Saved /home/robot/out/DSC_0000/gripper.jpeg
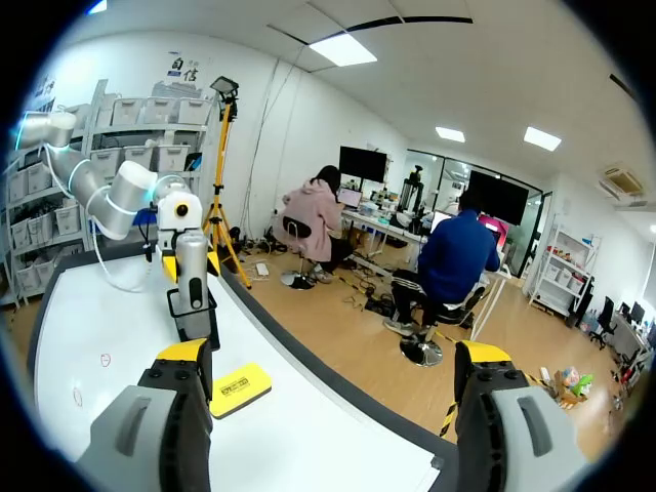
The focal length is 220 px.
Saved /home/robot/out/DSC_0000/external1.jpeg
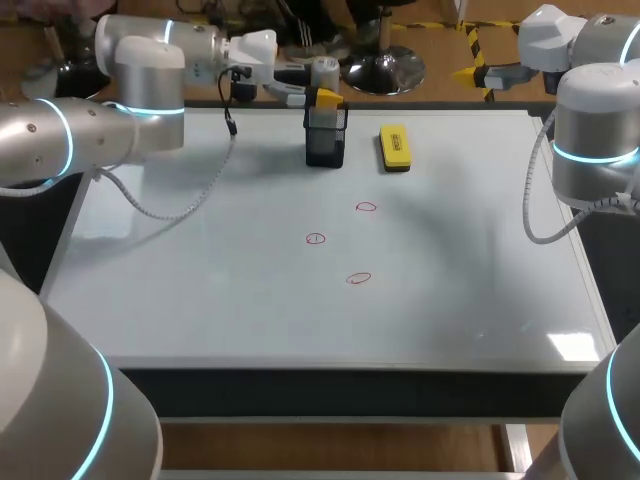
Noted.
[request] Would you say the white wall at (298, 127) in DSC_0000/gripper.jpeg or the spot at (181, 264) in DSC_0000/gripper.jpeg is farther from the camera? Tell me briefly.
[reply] Looks like the white wall at (298, 127) in DSC_0000/gripper.jpeg.
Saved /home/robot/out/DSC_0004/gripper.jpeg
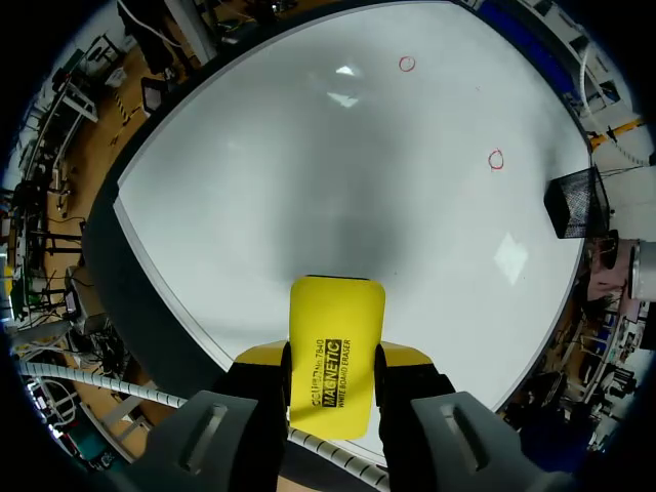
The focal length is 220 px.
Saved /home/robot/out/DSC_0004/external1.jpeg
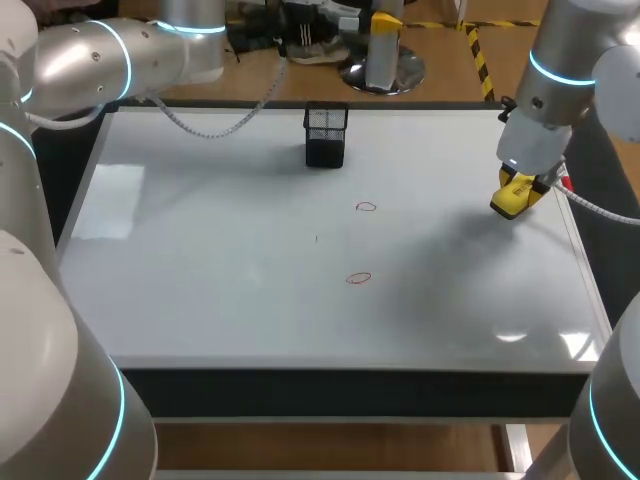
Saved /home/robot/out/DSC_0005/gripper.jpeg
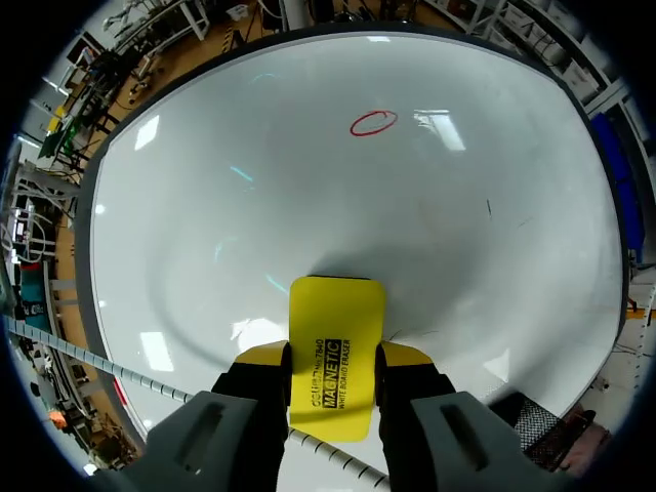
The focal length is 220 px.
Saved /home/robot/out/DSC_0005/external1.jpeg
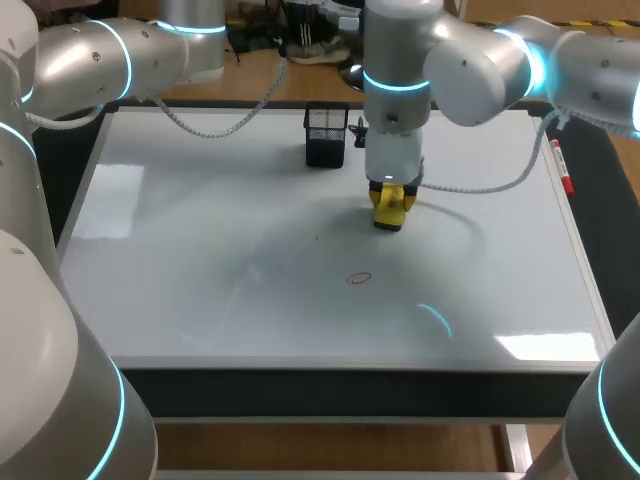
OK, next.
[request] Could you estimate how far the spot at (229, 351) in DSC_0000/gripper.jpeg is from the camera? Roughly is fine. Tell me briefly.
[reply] 0.3 meters from the camera.
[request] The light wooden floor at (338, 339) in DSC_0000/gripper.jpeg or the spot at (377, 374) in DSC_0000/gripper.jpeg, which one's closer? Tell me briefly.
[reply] The spot at (377, 374) in DSC_0000/gripper.jpeg, I think.
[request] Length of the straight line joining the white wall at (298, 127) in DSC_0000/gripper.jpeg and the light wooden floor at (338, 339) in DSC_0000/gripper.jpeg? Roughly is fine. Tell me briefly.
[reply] Best guess: 2.8 meters.
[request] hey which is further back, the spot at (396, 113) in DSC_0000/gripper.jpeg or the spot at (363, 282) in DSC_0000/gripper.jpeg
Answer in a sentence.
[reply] It's the spot at (396, 113) in DSC_0000/gripper.jpeg.
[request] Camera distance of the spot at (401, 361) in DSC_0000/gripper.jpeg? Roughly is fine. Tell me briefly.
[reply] Around 1.3 meters.
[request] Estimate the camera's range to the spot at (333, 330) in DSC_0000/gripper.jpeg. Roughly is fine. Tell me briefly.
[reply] Approximately 1.6 meters.
